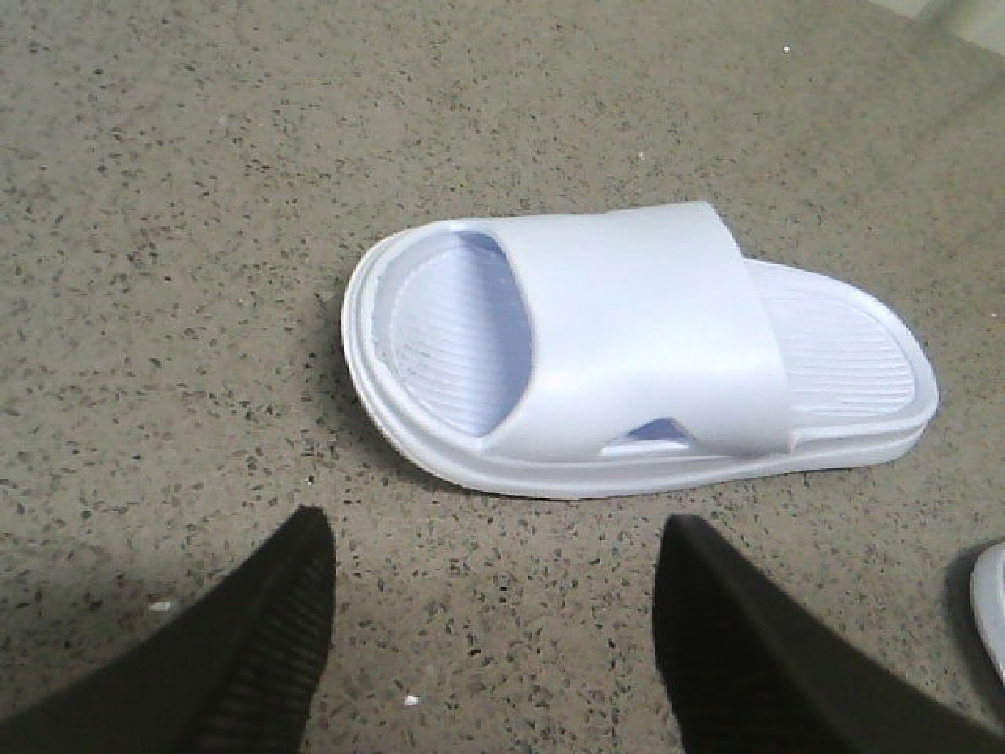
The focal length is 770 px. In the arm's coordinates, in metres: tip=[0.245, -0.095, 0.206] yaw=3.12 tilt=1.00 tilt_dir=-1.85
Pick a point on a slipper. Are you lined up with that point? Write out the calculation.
Slipper: pixel (545, 354)
Where the gripper would land if lowered vertically: (340, 683)
Offset right in the picture ≈ 0.034 m
Offset up in the picture ≈ 0.078 m
Picture right, in the arm's axes = (cos(yaw), sin(yaw)) = (cos(3.12), sin(3.12)) = (-1.000, 0.022)
Picture up, in the arm's axes = (-sin(yaw), cos(yaw)) = (-0.022, -1.000)
Move = offset right · picture right + offset up · picture up = 0.034 · (-1.000, 0.022) + 0.078 · (-0.022, -1.000) = (-0.036, -0.077) m
Goal = tip + move = (0.245, -0.095) + (-0.036, -0.077) = (0.209, -0.172) m
Distance to move = √((-0.036)² + (-0.077)²) = 0.085 m
Lined up (within 0.02 m)? 0.085 ≥ 0.02, so no
